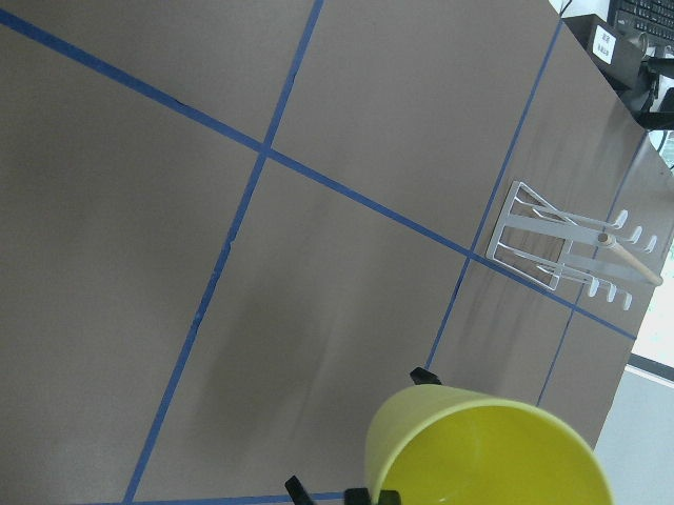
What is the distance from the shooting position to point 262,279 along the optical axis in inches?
20.62

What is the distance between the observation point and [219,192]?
0.470m

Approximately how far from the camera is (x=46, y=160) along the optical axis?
14.96 inches

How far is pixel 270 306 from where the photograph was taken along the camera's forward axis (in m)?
0.538

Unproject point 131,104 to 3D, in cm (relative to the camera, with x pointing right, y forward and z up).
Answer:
(-17.1, 40.6, 12.5)

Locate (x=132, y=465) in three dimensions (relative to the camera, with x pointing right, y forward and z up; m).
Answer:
(-0.204, 0.486, -0.209)

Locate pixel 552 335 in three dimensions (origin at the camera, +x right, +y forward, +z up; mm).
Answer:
(412, 941, -153)

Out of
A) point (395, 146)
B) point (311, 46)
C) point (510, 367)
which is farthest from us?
point (510, 367)

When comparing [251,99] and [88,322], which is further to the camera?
[251,99]

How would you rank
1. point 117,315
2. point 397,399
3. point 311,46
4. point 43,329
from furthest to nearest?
point 311,46 → point 117,315 → point 43,329 → point 397,399

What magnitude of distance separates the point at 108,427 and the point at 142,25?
0.361 metres

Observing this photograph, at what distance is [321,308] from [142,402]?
0.709 feet

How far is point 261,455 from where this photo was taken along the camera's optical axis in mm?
583

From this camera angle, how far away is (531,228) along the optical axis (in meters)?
0.748

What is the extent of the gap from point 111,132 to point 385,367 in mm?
454

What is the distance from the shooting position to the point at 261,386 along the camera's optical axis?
558 millimetres

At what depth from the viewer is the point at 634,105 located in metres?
0.907

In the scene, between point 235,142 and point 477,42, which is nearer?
point 235,142

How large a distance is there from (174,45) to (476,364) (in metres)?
0.646

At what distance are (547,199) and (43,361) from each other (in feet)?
2.418

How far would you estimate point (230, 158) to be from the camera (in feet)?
1.537

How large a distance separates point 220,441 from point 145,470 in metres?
0.081

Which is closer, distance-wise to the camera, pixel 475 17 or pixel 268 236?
pixel 268 236
